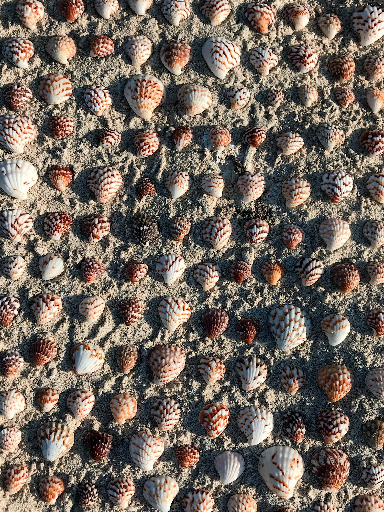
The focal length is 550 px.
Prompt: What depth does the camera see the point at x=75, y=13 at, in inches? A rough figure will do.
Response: 13

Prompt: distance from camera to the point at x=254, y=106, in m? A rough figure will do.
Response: 0.34

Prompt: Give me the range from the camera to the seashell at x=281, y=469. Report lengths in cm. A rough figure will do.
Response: 32

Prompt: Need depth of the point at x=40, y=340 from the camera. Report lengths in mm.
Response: 326

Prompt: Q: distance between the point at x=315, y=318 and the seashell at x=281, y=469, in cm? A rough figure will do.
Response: 9

